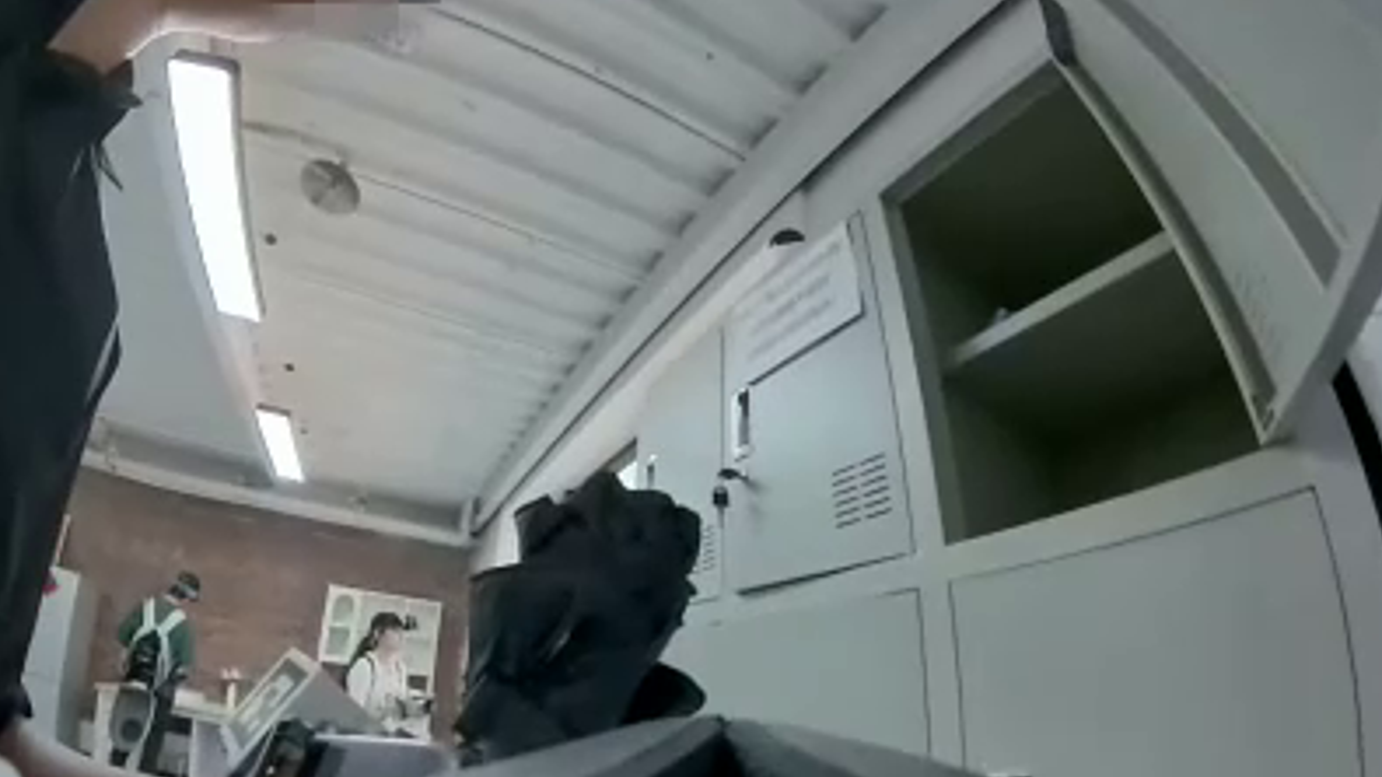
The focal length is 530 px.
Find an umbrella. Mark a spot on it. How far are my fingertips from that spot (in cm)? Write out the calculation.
Where the fingertips would meet: at (710, 720), depth ≈ 10.7 cm
Umbrella: at (572, 589), depth ≈ 22.4 cm
Forward = object depth - fingertip depth = 22.4 - 10.7 = 11.7 cm
Right of the fingertips ≈ -6.8 cm
Down from the fingertips ≈ -0.1 cm
Distance = sqrt(forward^2 + right^2 + down^2) = sqrt(11.7^2 + (-6.8)^2 + (-0.1)^2) = 13.5 cm
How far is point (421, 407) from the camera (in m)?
2.918
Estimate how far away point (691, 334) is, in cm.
206.3
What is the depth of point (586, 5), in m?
1.128
